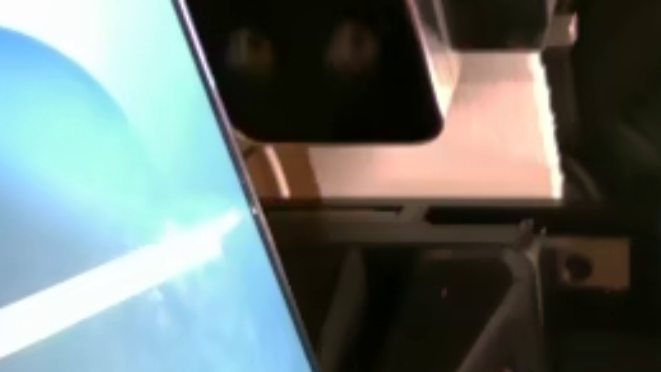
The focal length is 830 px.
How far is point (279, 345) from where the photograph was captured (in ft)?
0.372

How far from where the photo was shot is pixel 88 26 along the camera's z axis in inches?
3.49

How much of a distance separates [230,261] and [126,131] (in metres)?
0.021

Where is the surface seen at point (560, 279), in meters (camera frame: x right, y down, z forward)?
(0.045, 0.018, 0.157)

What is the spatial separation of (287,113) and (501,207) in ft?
0.148

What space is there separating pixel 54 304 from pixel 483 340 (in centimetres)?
6.8

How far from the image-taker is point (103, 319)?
0.089m

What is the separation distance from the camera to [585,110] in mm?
210

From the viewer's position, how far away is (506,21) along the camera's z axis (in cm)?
14.0

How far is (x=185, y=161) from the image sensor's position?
0.099 metres

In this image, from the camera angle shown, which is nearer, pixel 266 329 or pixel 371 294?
pixel 266 329

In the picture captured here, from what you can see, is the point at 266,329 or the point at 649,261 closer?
the point at 266,329

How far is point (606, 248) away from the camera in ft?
0.499

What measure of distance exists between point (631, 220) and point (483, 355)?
0.145ft

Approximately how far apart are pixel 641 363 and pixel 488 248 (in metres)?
0.040

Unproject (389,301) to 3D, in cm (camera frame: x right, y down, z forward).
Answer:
(1.1, 2.1, 15.2)

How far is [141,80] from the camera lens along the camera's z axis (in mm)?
95

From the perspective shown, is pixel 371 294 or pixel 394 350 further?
pixel 371 294

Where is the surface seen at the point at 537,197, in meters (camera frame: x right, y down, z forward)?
(0.041, 0.002, 0.163)

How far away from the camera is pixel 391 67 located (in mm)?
140
